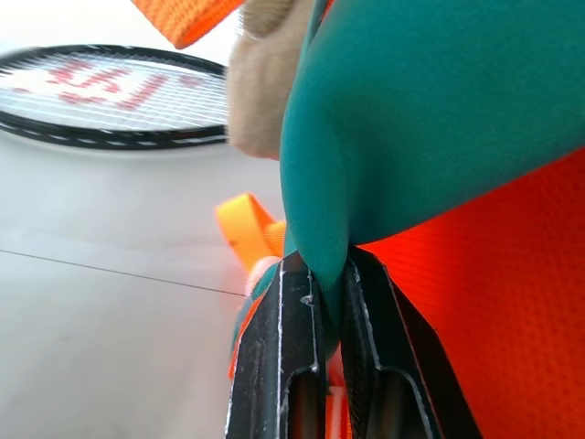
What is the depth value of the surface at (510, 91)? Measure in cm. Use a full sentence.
The range from the camera to the surface at (510, 91) is 6.3 cm.

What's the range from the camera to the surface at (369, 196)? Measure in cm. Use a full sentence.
The z-distance from the camera to the surface at (369, 196) is 8.2 cm.

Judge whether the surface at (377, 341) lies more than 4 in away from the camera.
No.

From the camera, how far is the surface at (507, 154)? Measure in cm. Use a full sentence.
The estimated depth of the surface at (507, 154) from the camera is 6.9 cm.

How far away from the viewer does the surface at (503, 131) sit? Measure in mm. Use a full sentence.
The surface at (503, 131) lies at roughly 66 mm from the camera.

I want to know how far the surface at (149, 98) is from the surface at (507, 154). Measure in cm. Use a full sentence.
The vector from the surface at (149, 98) to the surface at (507, 154) has a length of 46.4 cm.

